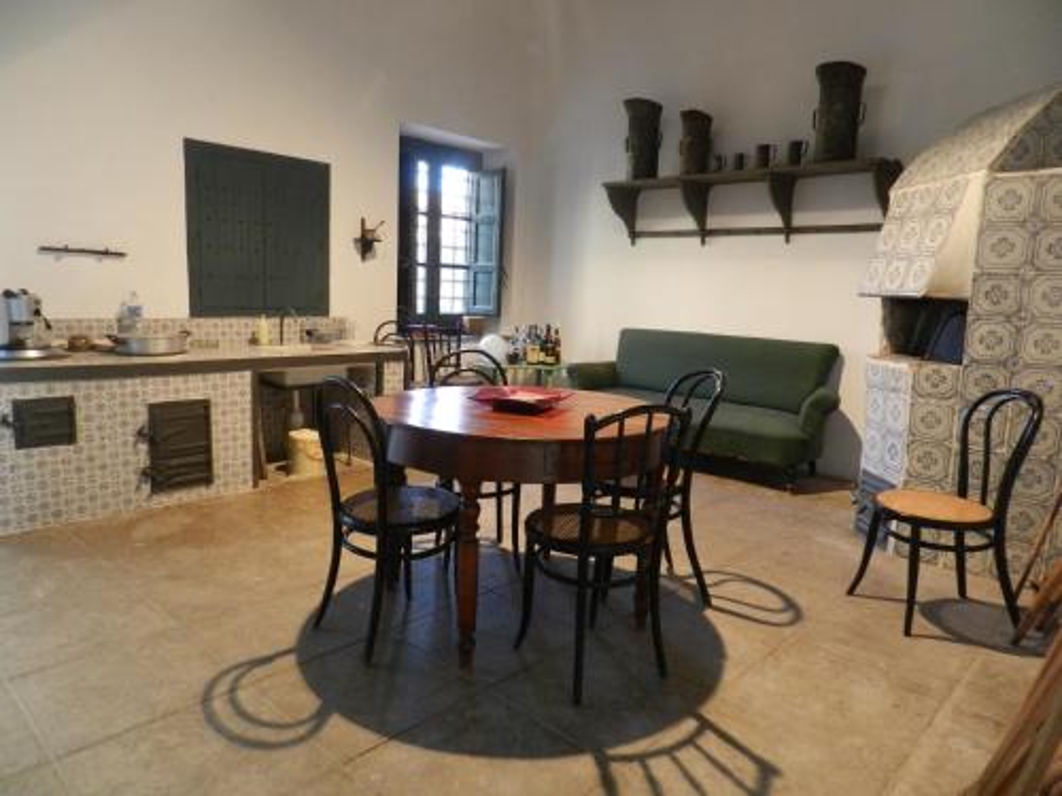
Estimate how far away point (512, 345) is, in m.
5.664
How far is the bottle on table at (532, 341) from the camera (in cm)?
551.2
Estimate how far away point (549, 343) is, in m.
5.555
